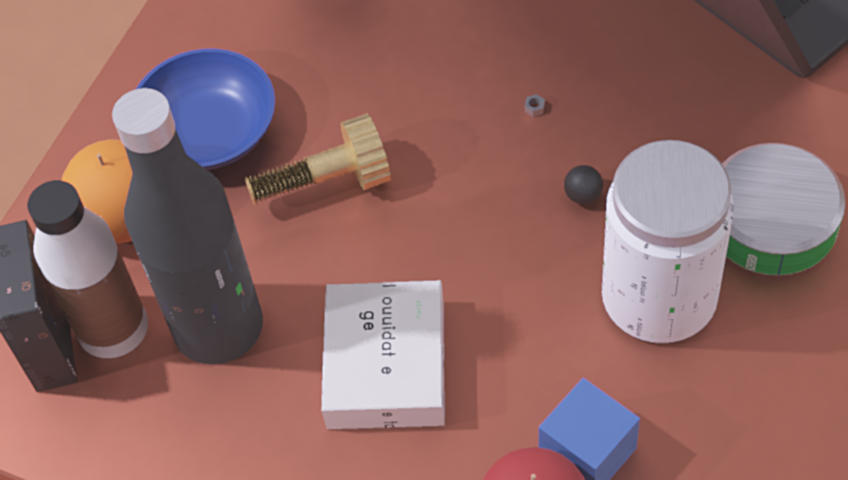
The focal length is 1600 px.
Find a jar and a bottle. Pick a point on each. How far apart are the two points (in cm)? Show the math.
Jar: pixel (666, 240), depth ~ 90.9 cm
Bottle: pixel (185, 236), depth ~ 90.3 cm
Offset across the image ~ 27.2 cm
Depth offset = 90.9 - 90.3 = 0.6 cm
Distance = sqrt(offset across the image**2 + depth offset**2) = sqrt(27.2**2 + 0.6**2) = 27.2 cm
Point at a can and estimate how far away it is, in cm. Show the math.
Position in the image: (782, 208)
Opposite edges: (781, 143), (787, 274)
Apparent size = sqrt((787 - 781)**2 + (274 - 143)**2) = 131 px
Real size ~ 8.7 cm
Depth = focal length * real size / apparent size = 1600 * 8.7 / 131 = 106.3 cm
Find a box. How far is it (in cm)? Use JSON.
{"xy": [32, 313], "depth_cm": 94.6}
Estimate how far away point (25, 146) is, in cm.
223.3
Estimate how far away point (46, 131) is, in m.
2.244
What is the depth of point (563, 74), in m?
1.129
